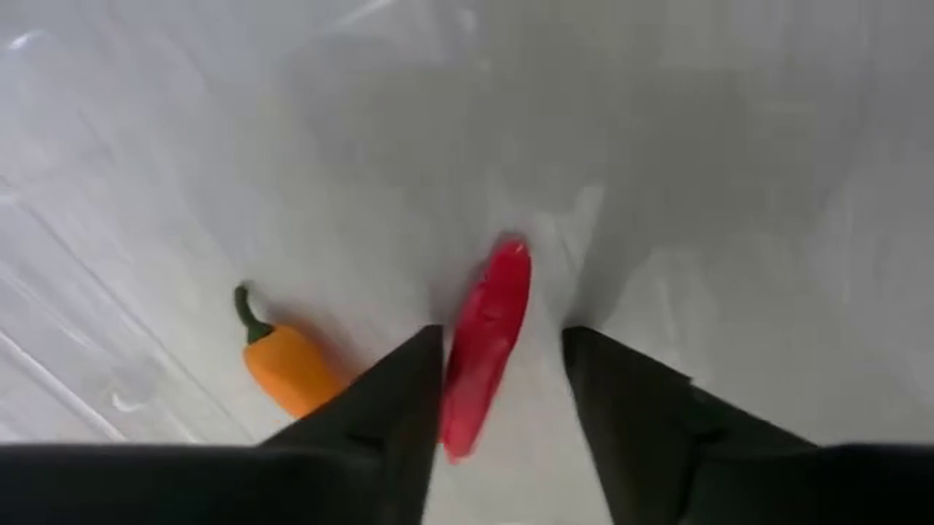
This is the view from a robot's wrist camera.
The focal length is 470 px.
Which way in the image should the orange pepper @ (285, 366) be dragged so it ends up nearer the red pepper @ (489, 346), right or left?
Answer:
Right
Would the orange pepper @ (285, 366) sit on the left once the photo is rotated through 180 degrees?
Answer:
No
